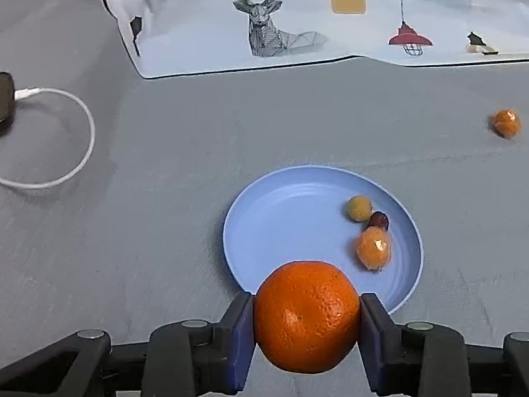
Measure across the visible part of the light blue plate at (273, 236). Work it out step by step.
Actual size ≈ 20.1 cm
Opposite edges: (224, 222), (422, 246)
Size in the image = √((422 - 224)² + (246 - 222)²) = 199 px
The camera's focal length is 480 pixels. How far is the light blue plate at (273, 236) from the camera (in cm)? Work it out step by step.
Distance = focal length · actual size / size in the image = 480 · 20.1 / 199 = 48.5 cm
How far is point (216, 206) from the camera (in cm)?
49.8
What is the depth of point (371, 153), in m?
0.589
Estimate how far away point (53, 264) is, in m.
0.323
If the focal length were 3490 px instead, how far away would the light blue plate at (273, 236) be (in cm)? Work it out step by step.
Distance = focal length · actual size / size in the image = 3490 · 20.1 / 199 = 352.5 cm
